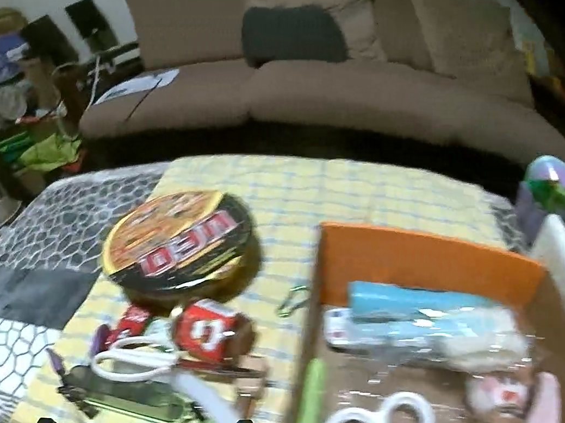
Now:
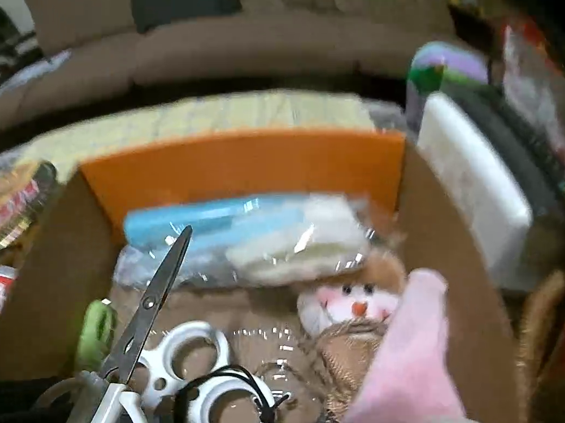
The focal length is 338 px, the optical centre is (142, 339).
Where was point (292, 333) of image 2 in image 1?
[461, 407]
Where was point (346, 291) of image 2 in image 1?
[500, 380]
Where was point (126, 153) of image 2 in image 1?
[369, 230]
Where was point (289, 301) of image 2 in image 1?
[459, 381]
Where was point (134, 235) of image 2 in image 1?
[361, 305]
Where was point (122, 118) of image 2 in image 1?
[278, 162]
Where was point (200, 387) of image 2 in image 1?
out of view
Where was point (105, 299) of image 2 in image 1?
[315, 355]
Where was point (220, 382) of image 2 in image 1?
out of view
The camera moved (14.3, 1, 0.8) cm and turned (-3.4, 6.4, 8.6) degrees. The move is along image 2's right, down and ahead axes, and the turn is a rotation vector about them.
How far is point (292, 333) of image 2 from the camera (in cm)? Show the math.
Same point in image 1: (461, 407)
Lens distortion: too large to triangulate
Estimated depth ~ 19.0 cm
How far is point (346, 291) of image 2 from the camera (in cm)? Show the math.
Same point in image 1: (500, 380)
Lens distortion: too large to triangulate
Estimated depth ~ 16.3 cm
